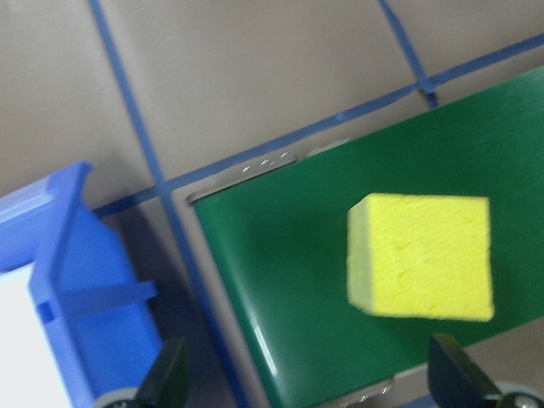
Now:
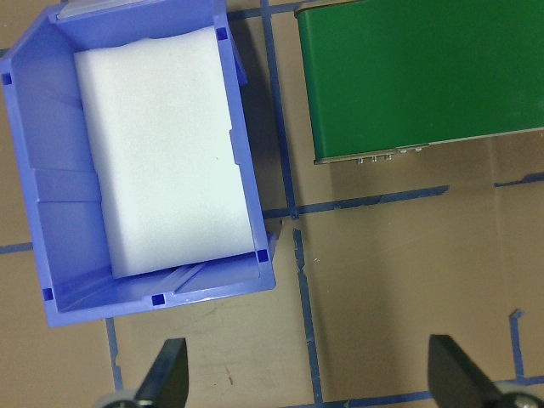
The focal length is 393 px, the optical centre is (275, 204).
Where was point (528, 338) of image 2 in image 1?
out of view
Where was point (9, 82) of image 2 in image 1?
out of view
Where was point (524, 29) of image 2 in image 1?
out of view
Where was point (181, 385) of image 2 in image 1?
on the gripper
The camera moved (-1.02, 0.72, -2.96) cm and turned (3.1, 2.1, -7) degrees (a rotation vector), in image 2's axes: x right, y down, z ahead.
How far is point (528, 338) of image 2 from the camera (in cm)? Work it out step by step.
In image 1: out of view, so can't triangulate
Depth ~ 45.7 cm
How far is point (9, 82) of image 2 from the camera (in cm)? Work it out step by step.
In image 1: out of view, so can't triangulate
Depth ~ 34.4 cm
